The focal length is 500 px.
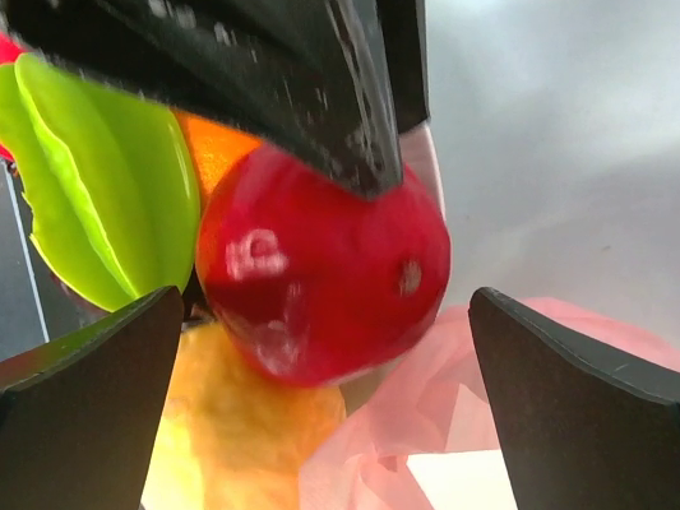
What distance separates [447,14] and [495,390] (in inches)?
5.64

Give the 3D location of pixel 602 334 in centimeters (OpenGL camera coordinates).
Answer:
(9.1, -2.8, -17.4)

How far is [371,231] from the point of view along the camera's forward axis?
12.0 centimetres

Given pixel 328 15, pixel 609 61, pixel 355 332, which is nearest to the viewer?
pixel 328 15

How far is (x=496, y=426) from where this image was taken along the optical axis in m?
0.13

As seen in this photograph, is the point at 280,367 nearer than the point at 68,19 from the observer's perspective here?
No

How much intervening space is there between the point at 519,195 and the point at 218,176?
0.366ft

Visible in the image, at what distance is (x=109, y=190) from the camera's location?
15.3 cm

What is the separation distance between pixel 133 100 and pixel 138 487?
0.11 m

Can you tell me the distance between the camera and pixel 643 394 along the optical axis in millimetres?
72

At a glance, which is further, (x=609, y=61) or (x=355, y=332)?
(x=609, y=61)

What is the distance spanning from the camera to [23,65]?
0.472ft

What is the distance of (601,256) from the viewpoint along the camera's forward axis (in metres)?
0.18

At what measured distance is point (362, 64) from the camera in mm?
77

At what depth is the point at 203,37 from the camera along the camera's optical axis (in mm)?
80

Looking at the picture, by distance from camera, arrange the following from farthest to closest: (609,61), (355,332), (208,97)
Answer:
(609,61) → (355,332) → (208,97)

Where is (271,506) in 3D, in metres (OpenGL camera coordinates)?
(-0.020, -0.074, -0.148)

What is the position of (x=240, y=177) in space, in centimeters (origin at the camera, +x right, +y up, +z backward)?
(-2.7, 2.1, -13.6)

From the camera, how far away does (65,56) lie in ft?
0.27

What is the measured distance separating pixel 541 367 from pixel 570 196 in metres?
0.10

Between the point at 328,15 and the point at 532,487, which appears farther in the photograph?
the point at 532,487

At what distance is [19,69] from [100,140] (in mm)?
30

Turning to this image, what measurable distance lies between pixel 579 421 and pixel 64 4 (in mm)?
110
